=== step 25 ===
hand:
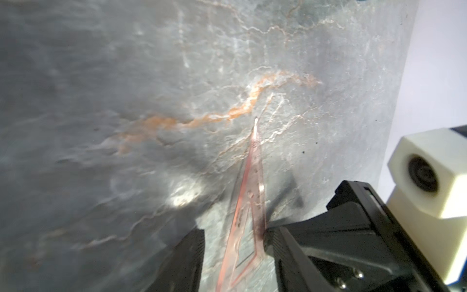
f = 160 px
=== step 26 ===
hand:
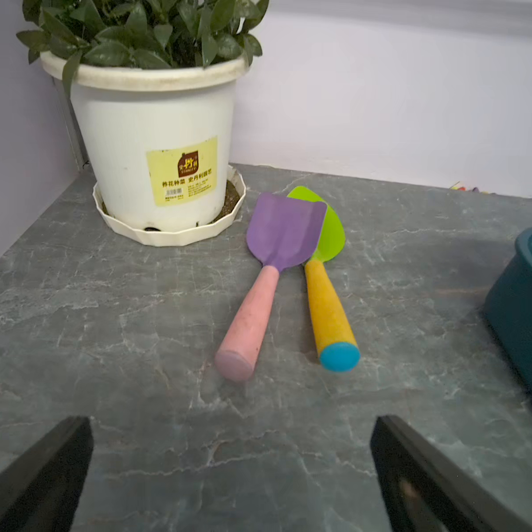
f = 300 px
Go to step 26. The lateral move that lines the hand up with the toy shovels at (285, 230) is 63 mm right.
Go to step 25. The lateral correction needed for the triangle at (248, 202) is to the right.
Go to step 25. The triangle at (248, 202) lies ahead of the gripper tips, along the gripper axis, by 28 mm.
